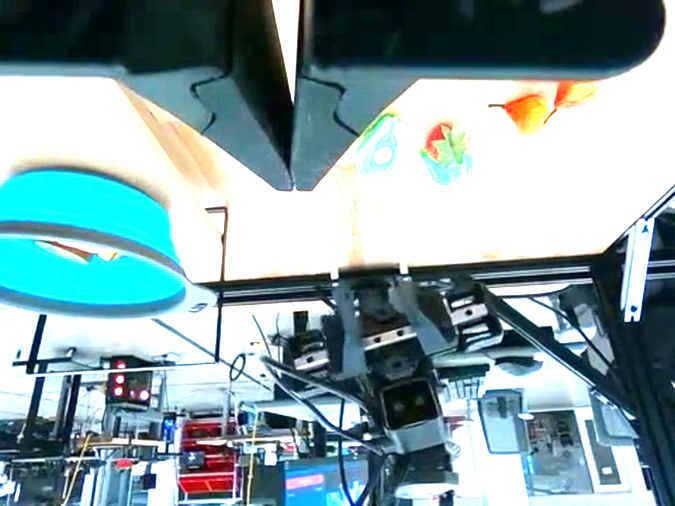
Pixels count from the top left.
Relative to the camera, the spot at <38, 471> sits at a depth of 399 cm.
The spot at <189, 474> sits 487 cm from the camera.
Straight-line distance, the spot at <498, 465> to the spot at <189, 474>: 321 cm.
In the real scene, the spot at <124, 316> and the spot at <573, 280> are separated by 67 cm, point to point.
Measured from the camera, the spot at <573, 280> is 75 cm away.
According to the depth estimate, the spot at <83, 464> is 427 cm from the camera.
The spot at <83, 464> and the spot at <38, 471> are 38 cm apart.
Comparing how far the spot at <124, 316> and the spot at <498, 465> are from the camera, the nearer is the spot at <124, 316>.
